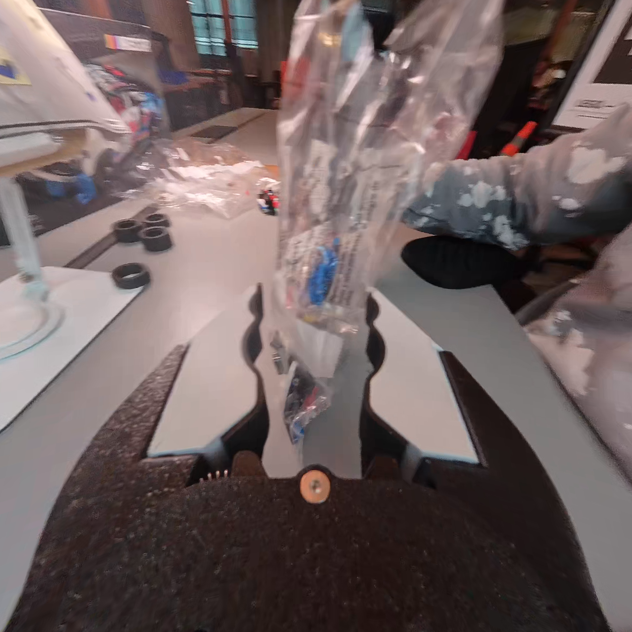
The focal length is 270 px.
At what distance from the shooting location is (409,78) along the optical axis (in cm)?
10.3

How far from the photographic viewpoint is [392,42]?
10.4 cm

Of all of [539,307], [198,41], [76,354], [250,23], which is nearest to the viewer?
[76,354]

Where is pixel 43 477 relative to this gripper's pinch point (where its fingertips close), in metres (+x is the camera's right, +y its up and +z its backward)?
(-0.191, -0.128, -0.033)

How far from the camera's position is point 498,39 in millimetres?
95

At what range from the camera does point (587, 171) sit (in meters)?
0.306

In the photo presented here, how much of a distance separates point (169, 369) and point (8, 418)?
246 millimetres

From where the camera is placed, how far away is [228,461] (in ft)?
0.212

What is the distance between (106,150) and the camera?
0.485m

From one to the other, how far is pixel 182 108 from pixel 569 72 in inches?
75.48

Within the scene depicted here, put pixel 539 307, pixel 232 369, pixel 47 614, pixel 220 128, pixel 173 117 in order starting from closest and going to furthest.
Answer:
pixel 47 614 → pixel 232 369 → pixel 539 307 → pixel 220 128 → pixel 173 117

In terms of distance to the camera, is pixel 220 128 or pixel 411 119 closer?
pixel 411 119

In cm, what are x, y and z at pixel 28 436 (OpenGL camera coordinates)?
(-22.3, -9.3, -20.5)

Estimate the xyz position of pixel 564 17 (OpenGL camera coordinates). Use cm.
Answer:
(379.4, 455.4, -405.1)

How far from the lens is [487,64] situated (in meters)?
0.100

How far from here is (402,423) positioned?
68mm

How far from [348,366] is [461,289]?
22.5cm

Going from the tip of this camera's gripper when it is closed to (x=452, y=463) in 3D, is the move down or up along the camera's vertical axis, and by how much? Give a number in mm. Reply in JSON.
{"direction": "down", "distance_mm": 48}

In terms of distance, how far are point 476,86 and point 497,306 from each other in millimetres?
317

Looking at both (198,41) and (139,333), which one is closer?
(139,333)

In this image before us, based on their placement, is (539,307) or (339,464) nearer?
(339,464)

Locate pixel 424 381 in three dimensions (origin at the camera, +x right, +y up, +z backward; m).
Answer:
(0.033, -0.020, -0.080)

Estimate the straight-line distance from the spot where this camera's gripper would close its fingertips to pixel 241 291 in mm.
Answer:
223

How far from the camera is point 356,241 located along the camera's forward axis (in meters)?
0.118

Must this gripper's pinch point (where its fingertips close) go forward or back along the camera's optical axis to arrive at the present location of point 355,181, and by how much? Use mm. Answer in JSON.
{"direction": "back", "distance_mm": 40}

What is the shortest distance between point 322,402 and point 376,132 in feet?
0.433

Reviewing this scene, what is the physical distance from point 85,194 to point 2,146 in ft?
1.100
